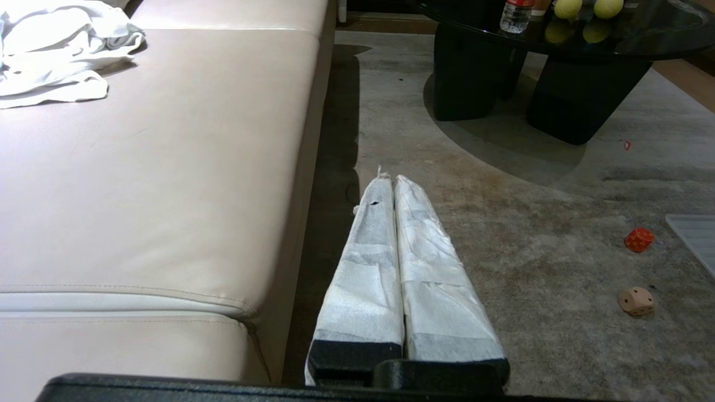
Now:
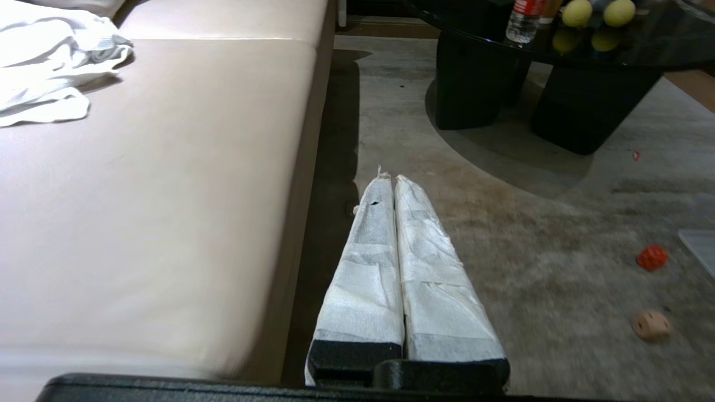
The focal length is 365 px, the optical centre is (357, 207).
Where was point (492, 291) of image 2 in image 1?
[486, 270]
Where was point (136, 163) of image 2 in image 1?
[155, 137]
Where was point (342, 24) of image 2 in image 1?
[342, 20]
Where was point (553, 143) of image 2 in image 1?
[547, 133]
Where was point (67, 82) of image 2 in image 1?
[87, 66]
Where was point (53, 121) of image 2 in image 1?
[76, 101]
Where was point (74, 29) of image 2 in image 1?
[91, 17]
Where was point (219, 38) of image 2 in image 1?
[226, 28]
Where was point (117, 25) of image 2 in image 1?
[128, 16]
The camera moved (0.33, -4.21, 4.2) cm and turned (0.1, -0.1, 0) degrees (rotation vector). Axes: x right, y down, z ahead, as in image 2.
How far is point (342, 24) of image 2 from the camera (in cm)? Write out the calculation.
Match in image 1: (342, 20)
Lens distortion: small
Without the rotation = (342, 20) rotated by (-0.1, 0.1, 0) degrees = (343, 21)
Shift in y = 21 − 24 = -3 px, too small to triangulate
Estimated depth ≈ 207.7 cm
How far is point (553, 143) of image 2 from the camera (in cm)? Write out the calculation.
Match in image 1: (547, 133)
Lens distortion: small
Without the rotation = (547, 133) rotated by (-0.1, 0.1, 0) degrees = (548, 134)
Shift in y = 134 − 143 = -9 px, too small to triangulate
Estimated depth ≈ 133.7 cm
